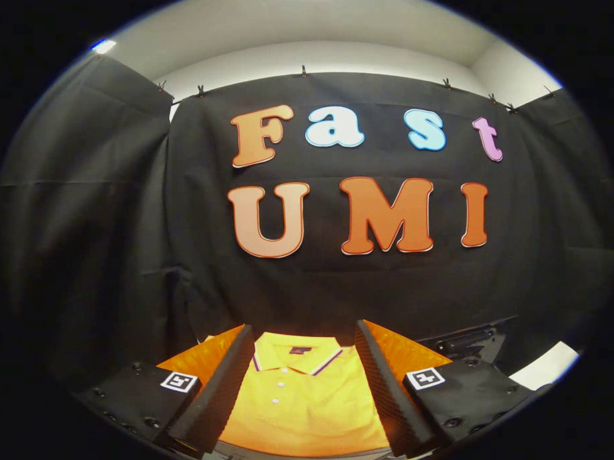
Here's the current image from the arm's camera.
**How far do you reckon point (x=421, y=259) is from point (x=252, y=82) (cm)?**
130.6 cm

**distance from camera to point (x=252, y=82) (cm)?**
85.8 cm

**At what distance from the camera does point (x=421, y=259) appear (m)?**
0.767 m

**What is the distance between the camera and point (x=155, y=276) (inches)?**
26.0 in

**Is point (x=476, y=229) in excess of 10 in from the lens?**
yes

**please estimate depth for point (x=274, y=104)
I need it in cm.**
84.3 cm

